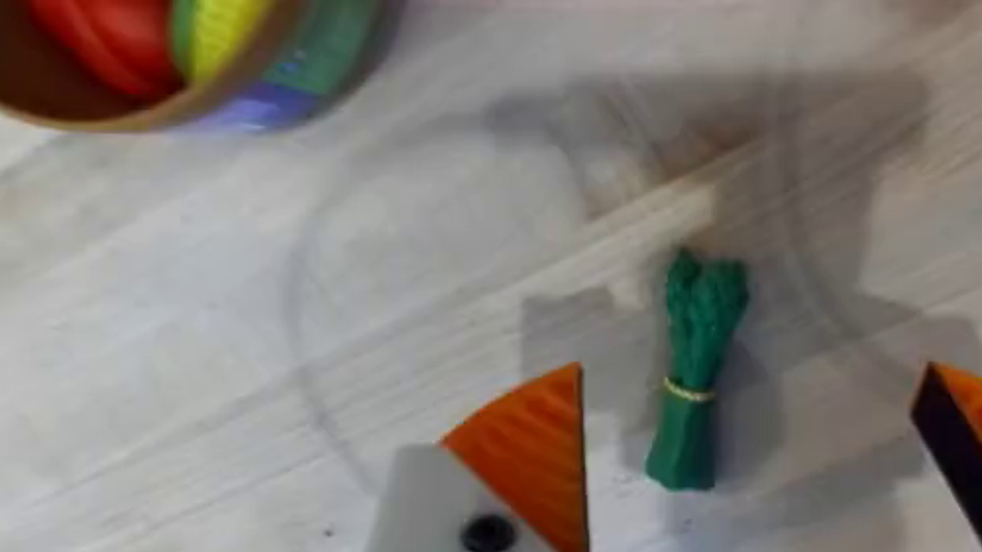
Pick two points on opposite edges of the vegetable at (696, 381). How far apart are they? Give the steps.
Actual size ≈ 9.3 cm
Edges: (685, 489), (710, 259)
Size in pixels = √((710 − 685)² + (489 − 259)²) = 231 px
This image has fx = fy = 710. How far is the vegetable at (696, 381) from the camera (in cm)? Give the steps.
Depth = focal length × actual size / size in pixels = 710 × 9.3 / 231 = 28.6 cm
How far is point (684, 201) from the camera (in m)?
0.29
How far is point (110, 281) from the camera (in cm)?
32.4
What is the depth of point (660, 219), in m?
0.29
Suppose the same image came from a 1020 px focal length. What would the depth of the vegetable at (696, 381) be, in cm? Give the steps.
Depth = focal length × actual size / size in pixels = 1020 × 9.3 / 231 = 41.1 cm
